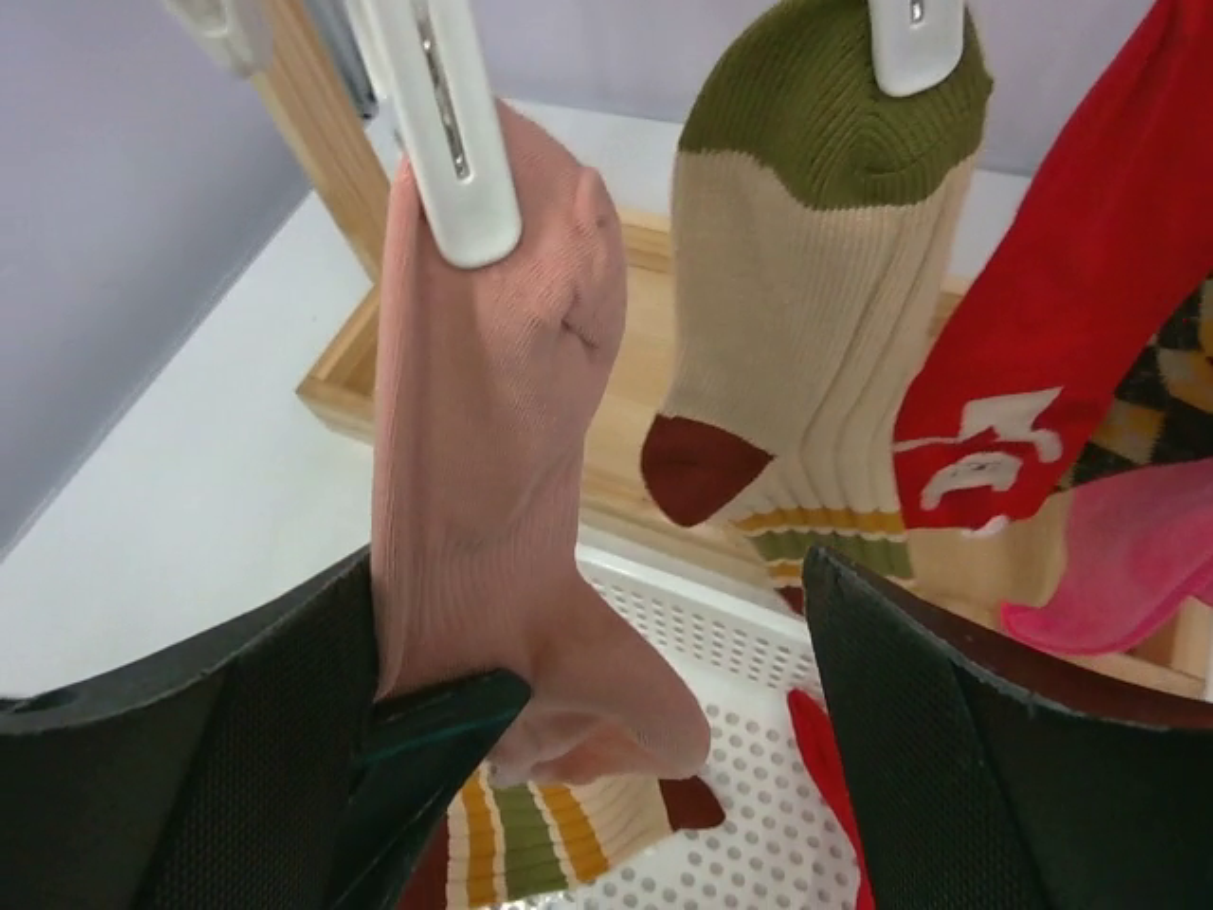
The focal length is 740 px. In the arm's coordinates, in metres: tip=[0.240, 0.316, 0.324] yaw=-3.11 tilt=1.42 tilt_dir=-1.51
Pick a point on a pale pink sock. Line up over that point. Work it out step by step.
Pale pink sock: pixel (484, 436)
Where the gripper would land: (623, 625)
Offset right in the picture ≈ -0.014 m
Offset up in the picture ≈ 0.011 m
Picture right, in the arm's axes = (cos(yaw), sin(yaw)) = (cos(-3.11), sin(-3.11)) = (-1.000, -0.032)
Picture up, in the arm's axes = (-sin(yaw), cos(yaw)) = (0.032, -1.000)
Move = offset right * picture right + offset up * picture up = -0.014 * (-1.000, -0.032) + 0.011 * (0.032, -1.000) = (0.014, -0.011) m
Target = tip + move = (0.240, 0.316) + (0.014, -0.011) = (0.254, 0.305) m
Distance to move = sqrt(0.014^2 + (-0.011)^2) = 0.018 m
Lined up to begin with (within 0.02 m)? 0.018 < 0.02, so yes
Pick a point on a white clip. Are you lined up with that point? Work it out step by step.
White clip: pixel (446, 133)
Where the gripper would land: (623, 625)
Offset right in the picture ≈ -0.008 m
Offset up in the picture ≈ 0.036 m
Picture right, in the arm's axes = (cos(yaw), sin(yaw)) = (cos(-3.11), sin(-3.11)) = (-1.000, -0.032)
Picture up, in the arm's axes = (-sin(yaw), cos(yaw)) = (0.032, -1.000)
Move = offset right * picture right + offset up * picture up = -0.008 * (-1.000, -0.032) + 0.036 * (0.032, -1.000) = (0.009, -0.036) m
Target = tip + move = (0.240, 0.316) + (0.009, -0.036) = (0.249, 0.280) m
Distance to move = sqrt(0.009^2 + (-0.036)^2) = 0.037 m
Lined up (within 0.02 m)? 0.037 >= 0.02, so no
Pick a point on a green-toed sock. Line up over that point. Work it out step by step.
Green-toed sock: pixel (825, 285)
Where the gripper would land: (623, 625)
Offset right in the picture ≈ 0.056 m
Offset up in the picture ≈ 0.067 m
Picture right, in the arm's axes = (cos(yaw), sin(yaw)) = (cos(-3.11), sin(-3.11)) = (-1.000, -0.032)
Picture up, in the arm's axes = (-sin(yaw), cos(yaw)) = (0.032, -1.000)
Move = offset right * picture right + offset up * picture up = 0.056 * (-1.000, -0.032) + 0.067 * (0.032, -1.000) = (-0.054, -0.069) m
Target = tip + move = (0.240, 0.316) + (-0.054, -0.069) = (0.186, 0.247) m
Distance to move = sqrt((-0.054)^2 + (-0.069)^2) = 0.088 m
Lined up to begin with (within 0.02 m)? 0.088 >= 0.02, so no
